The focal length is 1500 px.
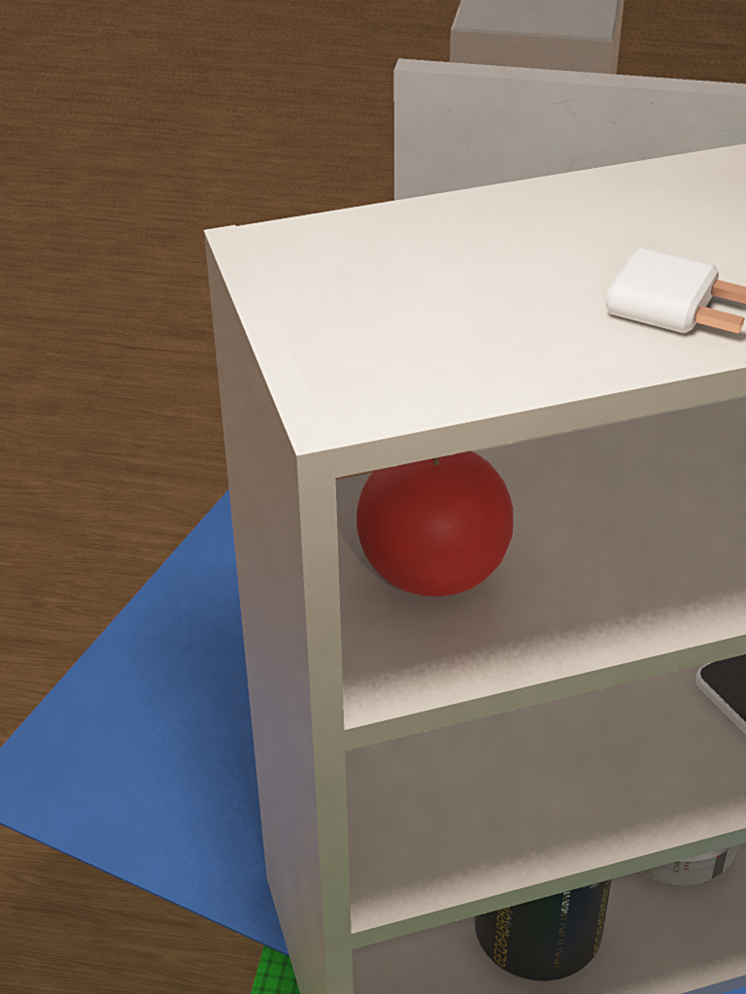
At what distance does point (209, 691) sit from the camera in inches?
44.72

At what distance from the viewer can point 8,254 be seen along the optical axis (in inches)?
109.61

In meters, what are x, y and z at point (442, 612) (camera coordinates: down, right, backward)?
(0.056, 0.034, -0.723)

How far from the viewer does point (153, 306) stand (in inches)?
104.39

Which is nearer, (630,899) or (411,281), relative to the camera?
(411,281)

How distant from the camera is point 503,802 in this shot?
83.8 cm

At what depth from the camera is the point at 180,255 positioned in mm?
2776

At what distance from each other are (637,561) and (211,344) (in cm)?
188.4

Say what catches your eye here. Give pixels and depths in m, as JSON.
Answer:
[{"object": "charger", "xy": [672, 292], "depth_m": 0.610}]

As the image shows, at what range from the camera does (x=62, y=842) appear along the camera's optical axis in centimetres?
103.4

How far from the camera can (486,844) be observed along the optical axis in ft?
2.680

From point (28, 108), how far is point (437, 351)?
111.76 inches

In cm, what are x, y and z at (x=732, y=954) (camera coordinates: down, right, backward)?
(28.9, 22.7, -94.7)

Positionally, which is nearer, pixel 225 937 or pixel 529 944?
pixel 529 944

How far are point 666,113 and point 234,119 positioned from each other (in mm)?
2171

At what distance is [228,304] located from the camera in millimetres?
649

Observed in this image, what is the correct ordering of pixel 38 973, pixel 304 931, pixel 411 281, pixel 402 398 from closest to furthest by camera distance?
1. pixel 402 398
2. pixel 411 281
3. pixel 304 931
4. pixel 38 973

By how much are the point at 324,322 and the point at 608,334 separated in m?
0.117
